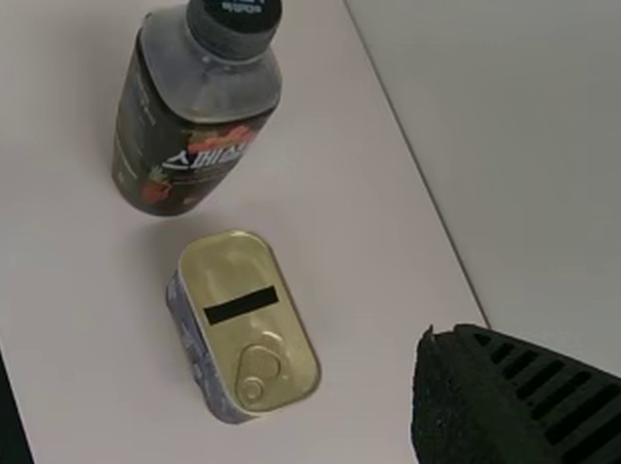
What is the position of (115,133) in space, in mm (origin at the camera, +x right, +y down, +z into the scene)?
(-122, -62, 486)

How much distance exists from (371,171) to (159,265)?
0.168 m

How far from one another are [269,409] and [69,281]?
0.449 feet

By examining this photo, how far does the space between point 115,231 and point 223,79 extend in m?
0.139

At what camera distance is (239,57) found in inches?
13.93

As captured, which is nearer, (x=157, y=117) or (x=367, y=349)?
(x=157, y=117)

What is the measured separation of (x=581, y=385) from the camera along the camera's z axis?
97 mm

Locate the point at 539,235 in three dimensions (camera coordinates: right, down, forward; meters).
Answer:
(0.133, 0.003, 0.487)

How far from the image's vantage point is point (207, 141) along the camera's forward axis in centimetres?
38.9

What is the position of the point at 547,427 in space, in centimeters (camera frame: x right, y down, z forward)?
(2.6, 2.2, 9.0)

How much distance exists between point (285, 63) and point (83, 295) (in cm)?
22.4

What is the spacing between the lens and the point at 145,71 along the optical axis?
1.236 ft

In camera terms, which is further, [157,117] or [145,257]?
[145,257]

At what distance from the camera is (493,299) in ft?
1.737

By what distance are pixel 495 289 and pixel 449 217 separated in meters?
0.059

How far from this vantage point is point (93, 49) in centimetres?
50.4

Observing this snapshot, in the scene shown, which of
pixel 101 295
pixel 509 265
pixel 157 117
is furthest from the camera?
pixel 509 265

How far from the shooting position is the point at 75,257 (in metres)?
0.443

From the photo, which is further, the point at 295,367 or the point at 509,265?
the point at 509,265

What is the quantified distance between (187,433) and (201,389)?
0.026m

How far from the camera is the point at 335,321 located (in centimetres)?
49.2

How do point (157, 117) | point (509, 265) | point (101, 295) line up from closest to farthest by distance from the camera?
point (157, 117) → point (101, 295) → point (509, 265)

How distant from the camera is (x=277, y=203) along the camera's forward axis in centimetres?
51.0
